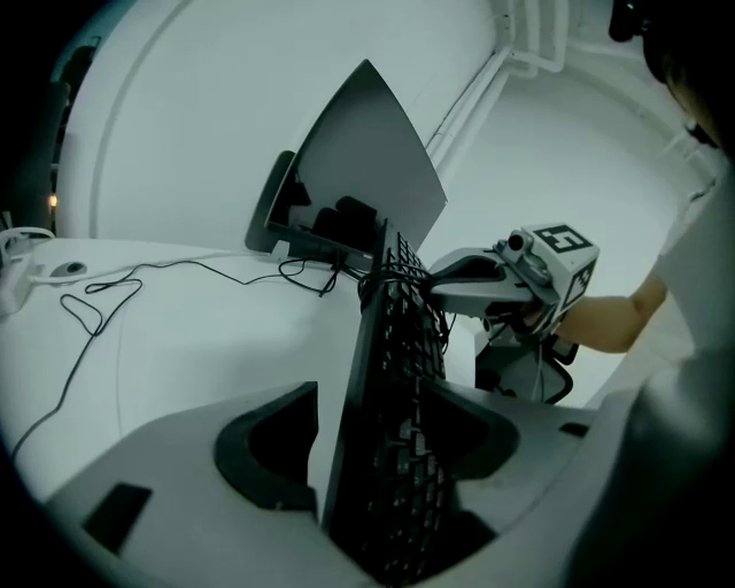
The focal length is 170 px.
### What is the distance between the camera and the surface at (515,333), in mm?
Around 159 mm

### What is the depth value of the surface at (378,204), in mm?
Around 421 mm

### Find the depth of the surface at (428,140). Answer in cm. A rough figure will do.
Around 67 cm

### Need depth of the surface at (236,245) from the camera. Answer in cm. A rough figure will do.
Around 39 cm

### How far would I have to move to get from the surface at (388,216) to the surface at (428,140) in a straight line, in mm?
Around 629 mm

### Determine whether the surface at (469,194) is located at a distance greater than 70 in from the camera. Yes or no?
No

